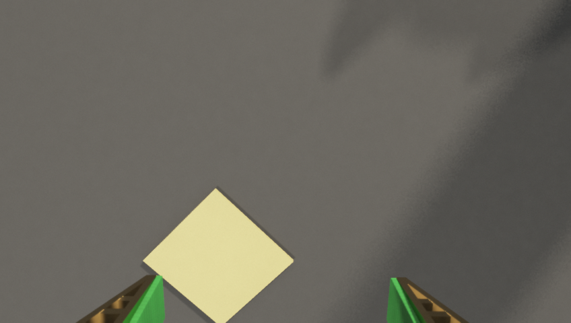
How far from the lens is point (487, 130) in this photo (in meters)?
0.198

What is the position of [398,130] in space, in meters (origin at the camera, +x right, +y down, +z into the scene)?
(0.058, -0.016, 0.199)

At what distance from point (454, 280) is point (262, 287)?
4.23 inches

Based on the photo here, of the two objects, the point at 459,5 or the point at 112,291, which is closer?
the point at 459,5

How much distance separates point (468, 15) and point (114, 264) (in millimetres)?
225

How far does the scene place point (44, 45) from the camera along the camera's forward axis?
19.1 cm

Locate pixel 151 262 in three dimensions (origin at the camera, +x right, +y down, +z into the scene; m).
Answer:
(-0.074, 0.056, 0.216)

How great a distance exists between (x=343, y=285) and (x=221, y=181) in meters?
0.091

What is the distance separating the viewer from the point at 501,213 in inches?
8.23

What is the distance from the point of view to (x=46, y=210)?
21.2 centimetres

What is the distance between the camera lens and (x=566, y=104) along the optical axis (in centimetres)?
19.5

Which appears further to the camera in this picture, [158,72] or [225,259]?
[225,259]

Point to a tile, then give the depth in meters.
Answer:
(218, 258), 0.215 meters

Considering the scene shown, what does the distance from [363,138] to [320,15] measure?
0.064 metres

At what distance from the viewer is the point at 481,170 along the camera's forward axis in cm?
20.4

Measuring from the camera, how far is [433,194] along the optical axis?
0.679 ft

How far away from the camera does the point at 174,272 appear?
0.218 metres
